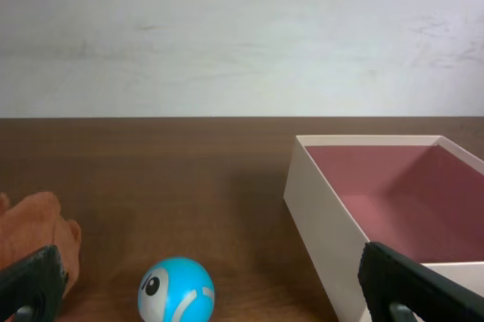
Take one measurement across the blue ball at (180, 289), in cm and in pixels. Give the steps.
Real size: about 5.5 cm
Opposite edges: (139, 289), (213, 289)
Size in pixels = 213 - 139 = 74 px
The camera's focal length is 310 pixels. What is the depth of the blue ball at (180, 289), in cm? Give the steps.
Distance from the camera = focal length * real size / size in pixels = 310 * 5.5 / 74 = 23.0 cm
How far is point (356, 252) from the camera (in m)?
0.233
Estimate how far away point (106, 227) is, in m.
0.345
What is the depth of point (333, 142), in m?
0.371
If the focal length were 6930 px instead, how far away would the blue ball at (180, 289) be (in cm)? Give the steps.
Distance from the camera = focal length * real size / size in pixels = 6930 * 5.5 / 74 = 515.1 cm
